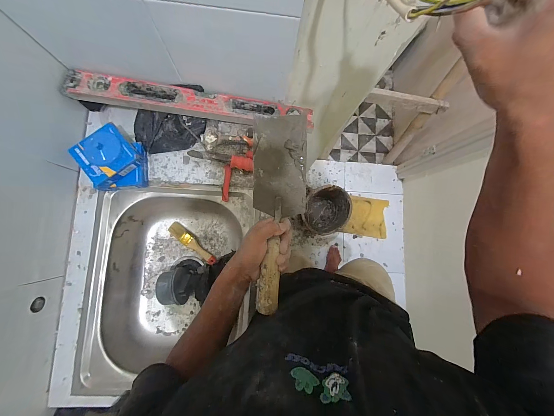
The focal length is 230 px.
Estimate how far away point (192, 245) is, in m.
0.69
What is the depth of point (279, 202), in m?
0.38
